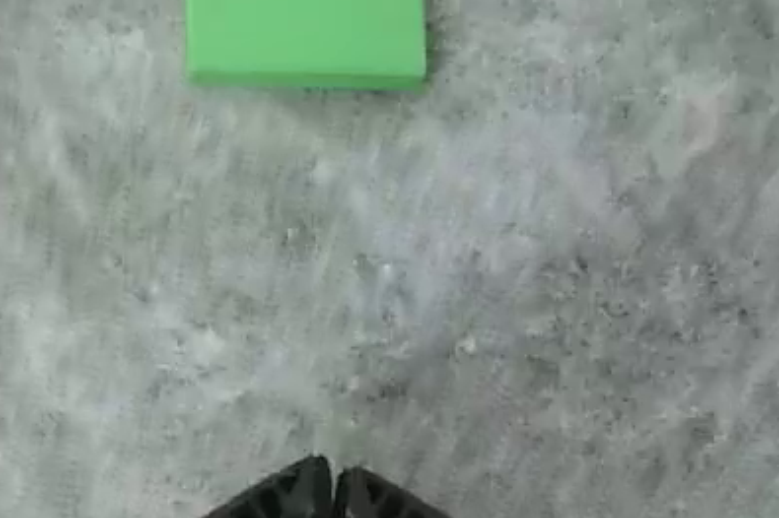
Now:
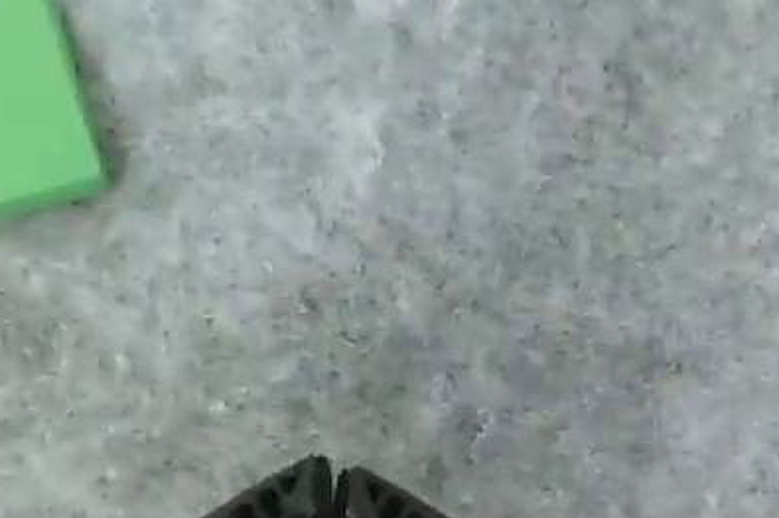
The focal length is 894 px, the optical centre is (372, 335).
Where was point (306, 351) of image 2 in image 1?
[564, 313]
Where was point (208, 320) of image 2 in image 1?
[475, 252]
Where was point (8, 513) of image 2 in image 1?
[235, 393]
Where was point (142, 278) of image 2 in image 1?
[422, 193]
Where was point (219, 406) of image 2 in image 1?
[470, 345]
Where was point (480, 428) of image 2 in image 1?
[713, 439]
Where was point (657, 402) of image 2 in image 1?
out of view
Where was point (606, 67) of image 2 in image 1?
out of view
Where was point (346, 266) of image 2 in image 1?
[627, 238]
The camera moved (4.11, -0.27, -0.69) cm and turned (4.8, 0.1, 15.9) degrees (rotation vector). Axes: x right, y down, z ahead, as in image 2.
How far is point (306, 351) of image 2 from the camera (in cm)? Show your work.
Same point in image 1: (564, 313)
Lens distortion: small
Without the rotation = (564, 313) rotated by (-4.8, -0.1, -15.9) degrees = (559, 335)
Parallax in x = 559 - 306 = 253 px
Pixels from centre = 559 - 372 = 187 px
Depth = (focal length · move right - pixels from centre · move ahead) / parallax = (894 · 4.11 - 187 · (-0.69)) / 253 = (3674.34 - (-129.03)) / 253 = 3803.37 / 253 = 15.0 cm
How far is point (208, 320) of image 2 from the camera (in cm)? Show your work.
Same point in image 1: (475, 252)
Lens distortion: small
Without the rotation = (475, 252) rotated by (-4.8, -0.1, -15.9) degrees = (457, 302)
Parallax in x = 457 - 208 = 249 px
Pixels from centre = 457 - 372 = 85 px
Depth = (focal length · move right - pixels from centre · move ahead) / parallax = (894 · 4.11 - 85 · (-0.69)) / 249 = (3674.34 - (-58.65)) / 249 = 3732.99 / 249 = 15.0 cm
